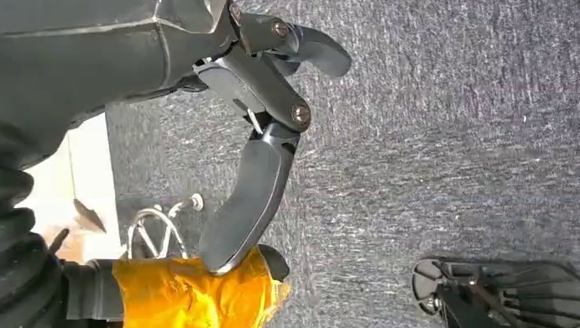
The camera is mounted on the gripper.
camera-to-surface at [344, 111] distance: 64.4 centimetres
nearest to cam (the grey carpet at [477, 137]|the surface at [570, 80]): the surface at [570, 80]
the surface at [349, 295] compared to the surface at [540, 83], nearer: the surface at [540, 83]
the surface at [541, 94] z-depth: 46.6 centimetres
